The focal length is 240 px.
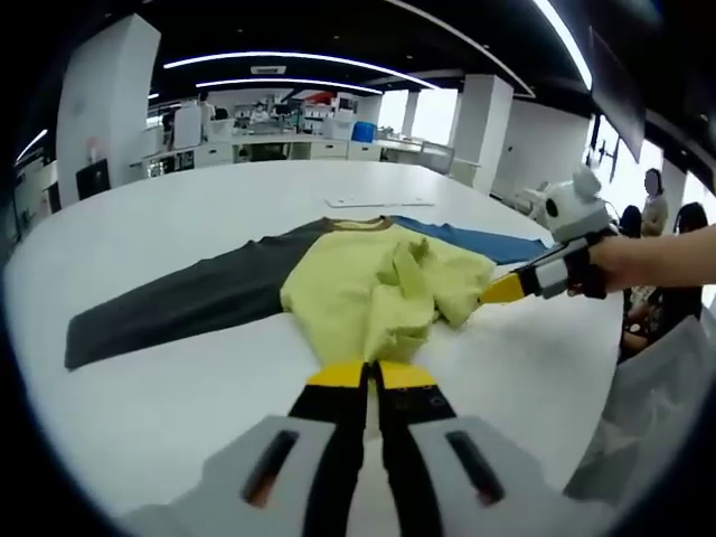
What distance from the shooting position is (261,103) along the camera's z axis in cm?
482.8

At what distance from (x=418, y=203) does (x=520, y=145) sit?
5.35 meters

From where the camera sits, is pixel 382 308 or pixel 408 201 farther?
pixel 408 201

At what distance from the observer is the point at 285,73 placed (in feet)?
15.42

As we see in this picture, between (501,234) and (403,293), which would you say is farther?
(501,234)

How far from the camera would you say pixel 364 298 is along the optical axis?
0.25 m

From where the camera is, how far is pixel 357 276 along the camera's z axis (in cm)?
28.1

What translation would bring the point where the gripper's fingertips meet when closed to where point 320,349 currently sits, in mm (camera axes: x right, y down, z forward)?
(-38, 24, 63)

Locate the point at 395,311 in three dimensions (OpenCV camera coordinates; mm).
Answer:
(20, 38, 175)

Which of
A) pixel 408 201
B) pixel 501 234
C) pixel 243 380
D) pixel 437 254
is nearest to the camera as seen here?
pixel 243 380

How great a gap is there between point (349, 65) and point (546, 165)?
5354mm

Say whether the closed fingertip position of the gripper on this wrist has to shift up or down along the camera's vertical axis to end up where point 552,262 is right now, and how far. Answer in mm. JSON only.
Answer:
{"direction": "up", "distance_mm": 50}

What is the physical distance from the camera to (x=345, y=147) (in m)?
2.30

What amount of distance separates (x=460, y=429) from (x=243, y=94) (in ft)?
24.43

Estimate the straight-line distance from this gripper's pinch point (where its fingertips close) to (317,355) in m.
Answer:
0.08

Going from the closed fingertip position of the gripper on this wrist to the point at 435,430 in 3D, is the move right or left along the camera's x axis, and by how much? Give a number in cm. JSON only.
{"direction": "right", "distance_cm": 2.3}

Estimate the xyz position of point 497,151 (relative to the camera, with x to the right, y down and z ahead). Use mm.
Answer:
(2642, -2258, 3935)

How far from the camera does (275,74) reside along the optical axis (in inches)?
177.81

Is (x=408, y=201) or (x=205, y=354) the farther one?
(x=408, y=201)

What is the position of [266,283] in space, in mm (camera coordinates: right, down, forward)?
(-114, 25, 247)

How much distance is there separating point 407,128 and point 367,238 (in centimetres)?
715.5

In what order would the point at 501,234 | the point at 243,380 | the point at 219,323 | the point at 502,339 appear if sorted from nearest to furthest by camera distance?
the point at 243,380 < the point at 219,323 < the point at 502,339 < the point at 501,234

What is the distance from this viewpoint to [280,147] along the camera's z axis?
2.90 metres

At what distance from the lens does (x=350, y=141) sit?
7.546 feet

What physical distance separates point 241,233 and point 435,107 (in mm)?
6698

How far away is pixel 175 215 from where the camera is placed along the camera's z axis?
1.221ft

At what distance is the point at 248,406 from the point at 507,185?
5831 millimetres
